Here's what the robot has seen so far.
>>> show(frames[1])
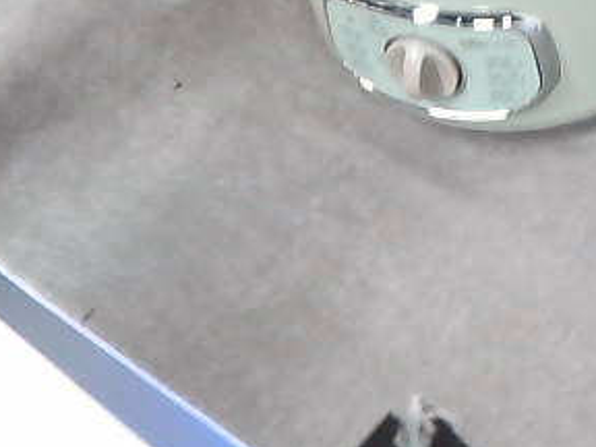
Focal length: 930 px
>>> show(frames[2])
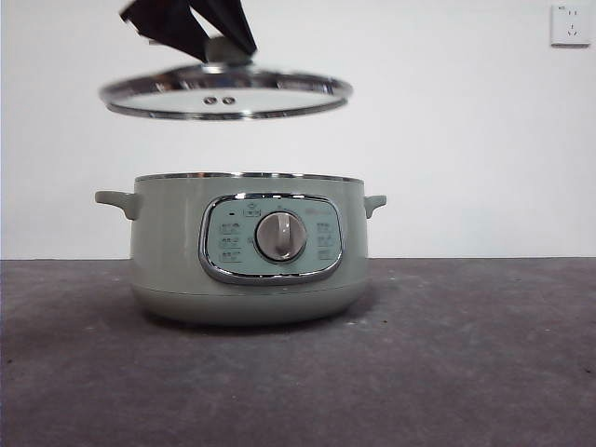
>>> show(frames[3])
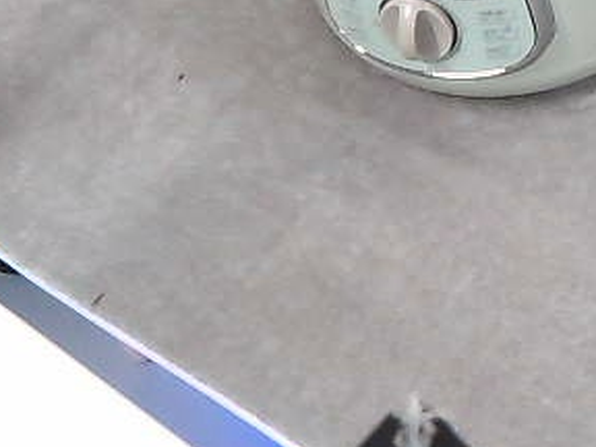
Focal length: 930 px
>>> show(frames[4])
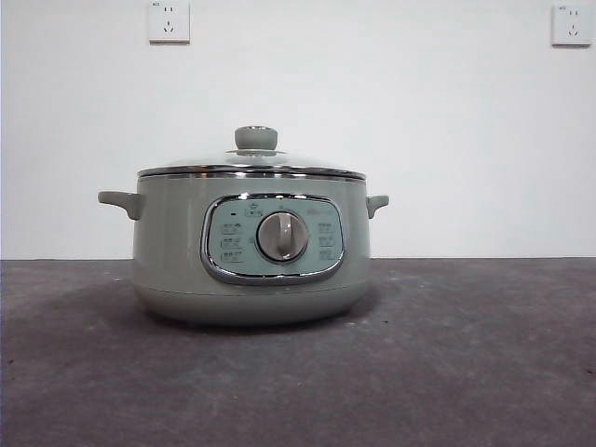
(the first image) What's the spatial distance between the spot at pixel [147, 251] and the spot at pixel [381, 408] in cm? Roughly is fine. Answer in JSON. {"answer_cm": 17}
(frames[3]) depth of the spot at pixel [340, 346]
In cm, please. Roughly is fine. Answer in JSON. {"answer_cm": 47}
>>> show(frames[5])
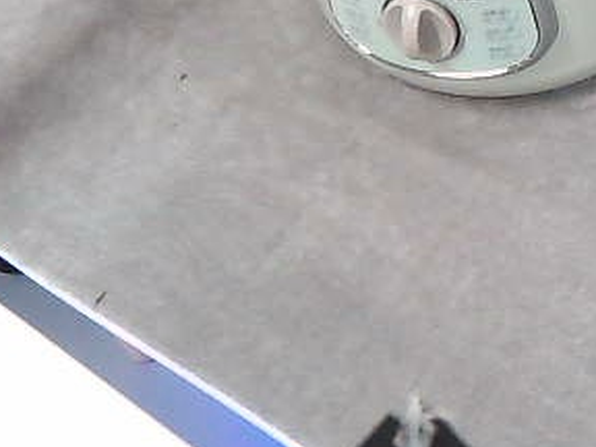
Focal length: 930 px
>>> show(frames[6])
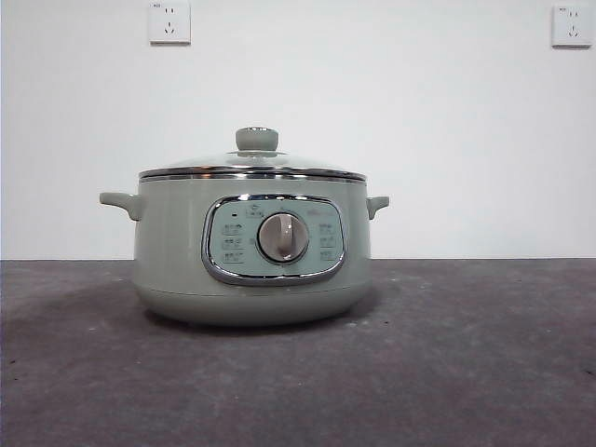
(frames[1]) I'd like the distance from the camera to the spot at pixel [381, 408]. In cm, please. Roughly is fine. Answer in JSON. {"answer_cm": 46}
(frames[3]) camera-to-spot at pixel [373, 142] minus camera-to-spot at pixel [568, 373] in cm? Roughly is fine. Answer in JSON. {"answer_cm": 11}
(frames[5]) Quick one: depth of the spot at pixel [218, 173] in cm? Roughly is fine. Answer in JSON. {"answer_cm": 56}
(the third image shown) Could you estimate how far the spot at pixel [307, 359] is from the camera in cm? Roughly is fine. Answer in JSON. {"answer_cm": 48}
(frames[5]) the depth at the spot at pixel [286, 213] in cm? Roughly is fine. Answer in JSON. {"answer_cm": 53}
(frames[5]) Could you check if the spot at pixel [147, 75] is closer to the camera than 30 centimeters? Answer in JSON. {"answer": false}
